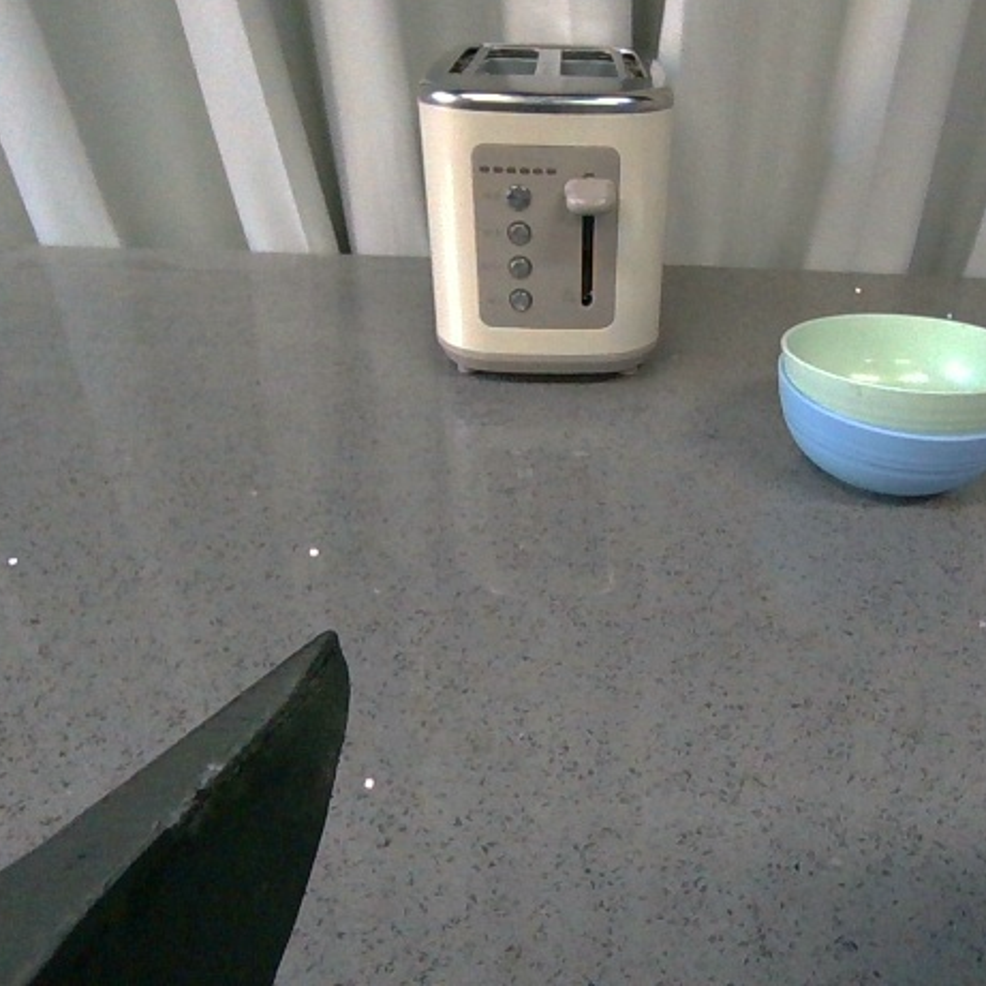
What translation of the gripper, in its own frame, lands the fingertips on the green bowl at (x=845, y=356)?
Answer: The gripper should go 12.8 cm to the right, 11.7 cm down and 39.9 cm forward.
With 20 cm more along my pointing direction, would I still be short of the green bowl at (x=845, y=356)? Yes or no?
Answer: Yes.
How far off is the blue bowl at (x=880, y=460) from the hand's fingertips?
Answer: Around 35.3 cm to the blue bowl at (x=880, y=460).
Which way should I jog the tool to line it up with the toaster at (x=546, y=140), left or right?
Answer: The answer is left.
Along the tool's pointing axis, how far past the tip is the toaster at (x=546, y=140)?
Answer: Estimated 43.8 cm.
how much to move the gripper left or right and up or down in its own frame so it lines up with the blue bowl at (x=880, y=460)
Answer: Aligning the claw with the blue bowl at (x=880, y=460) in the gripper's own frame takes 12.5 cm to the right and 13.5 cm down.
